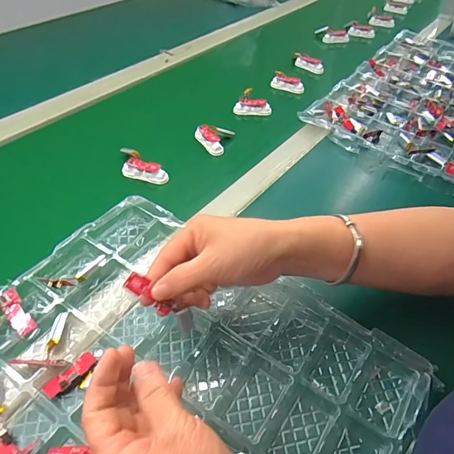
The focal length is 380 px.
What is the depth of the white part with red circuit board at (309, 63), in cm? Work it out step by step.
Opposite edges: (294, 57), (324, 69)
True size ≈ 6.5 cm
Size in pixels = √((324 − 294)² + (69 − 57)²) = 32 px
Distance = focal length × true size ÷ size in pixels = 380 × 6.5 ÷ 32 = 77.2 cm
